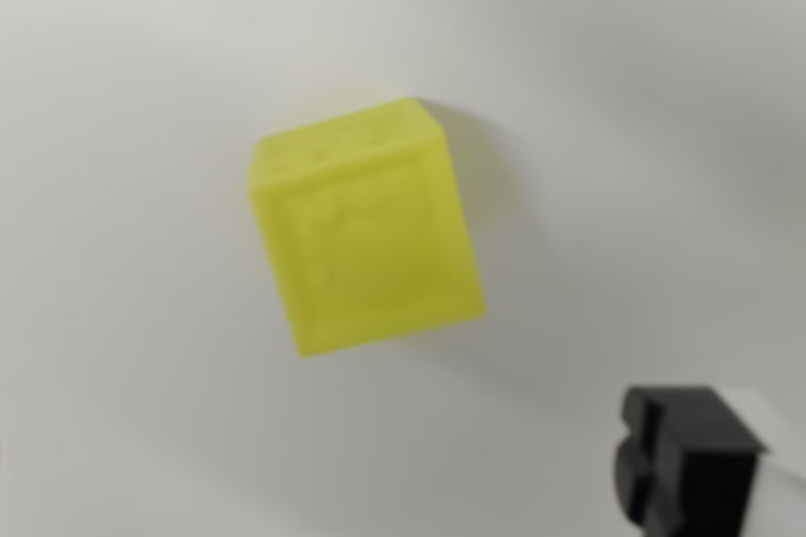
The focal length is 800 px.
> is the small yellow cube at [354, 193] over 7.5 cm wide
No
